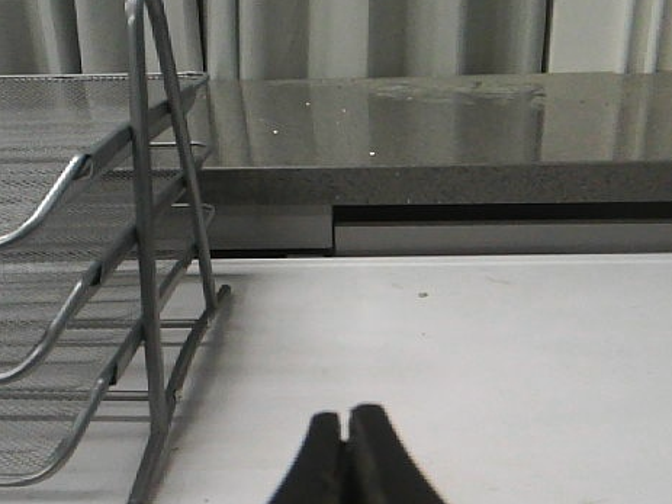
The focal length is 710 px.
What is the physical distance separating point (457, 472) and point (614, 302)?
0.882ft

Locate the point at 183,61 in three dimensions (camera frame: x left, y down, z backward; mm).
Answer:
(258, -321, -1224)

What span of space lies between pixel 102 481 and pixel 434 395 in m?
0.21

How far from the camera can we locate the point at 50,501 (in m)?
0.39

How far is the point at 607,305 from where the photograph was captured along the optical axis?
59.5cm

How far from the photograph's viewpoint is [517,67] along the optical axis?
1.19m

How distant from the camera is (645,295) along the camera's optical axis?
2.004ft

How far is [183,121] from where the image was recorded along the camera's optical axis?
49.0 centimetres

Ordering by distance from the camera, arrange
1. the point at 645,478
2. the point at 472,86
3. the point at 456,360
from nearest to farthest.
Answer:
1. the point at 645,478
2. the point at 456,360
3. the point at 472,86

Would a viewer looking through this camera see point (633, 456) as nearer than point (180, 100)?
Yes

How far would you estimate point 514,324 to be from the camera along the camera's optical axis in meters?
0.57

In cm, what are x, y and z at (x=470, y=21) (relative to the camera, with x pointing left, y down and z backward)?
(-21.9, -37.4, -117.4)

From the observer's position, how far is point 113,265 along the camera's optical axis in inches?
14.81

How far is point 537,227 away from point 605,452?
0.31 metres

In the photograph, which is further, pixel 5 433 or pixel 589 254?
pixel 589 254

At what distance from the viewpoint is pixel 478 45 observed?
3.921ft

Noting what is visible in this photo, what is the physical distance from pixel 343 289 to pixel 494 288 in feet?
0.44

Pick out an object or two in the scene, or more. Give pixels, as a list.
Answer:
- rack [28,270]
